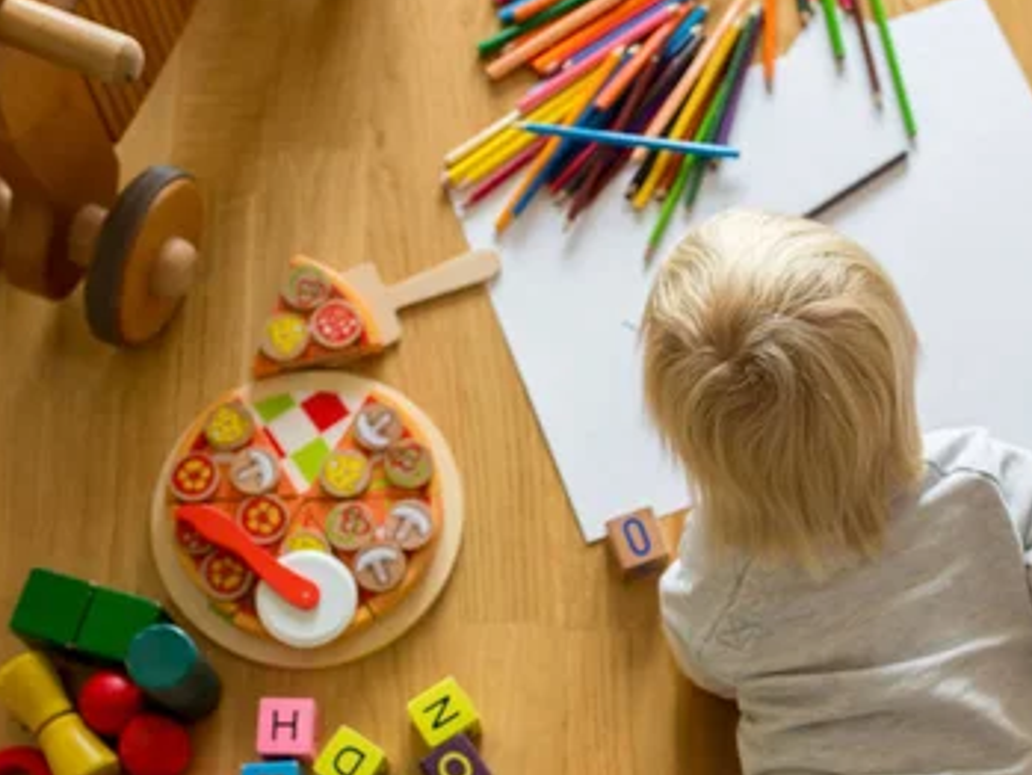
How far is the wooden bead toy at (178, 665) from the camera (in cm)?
110.9
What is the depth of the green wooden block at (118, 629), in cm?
113.9
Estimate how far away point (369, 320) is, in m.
1.240
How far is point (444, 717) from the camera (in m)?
1.152
